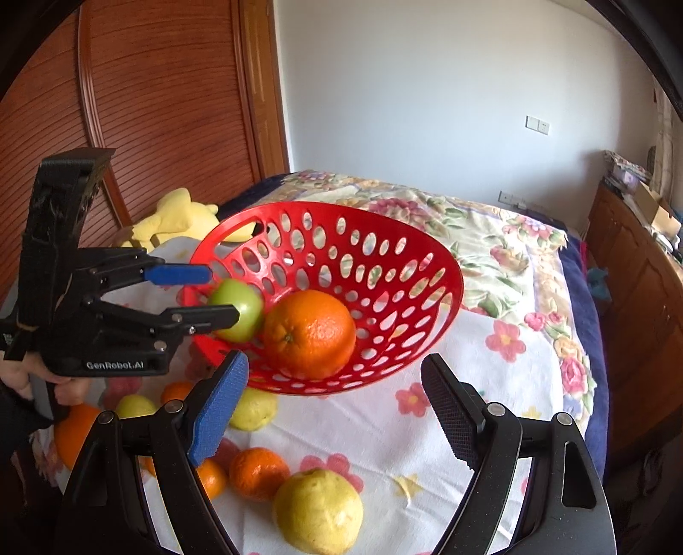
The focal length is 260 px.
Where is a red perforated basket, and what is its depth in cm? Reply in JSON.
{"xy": [444, 273], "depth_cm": 21.5}
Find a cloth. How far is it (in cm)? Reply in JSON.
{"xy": [504, 384], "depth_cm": 21.3}
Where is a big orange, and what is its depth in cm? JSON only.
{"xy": [310, 333], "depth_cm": 18.2}
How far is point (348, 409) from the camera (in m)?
0.21
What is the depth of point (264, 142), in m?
1.84
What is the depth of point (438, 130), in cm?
148.0
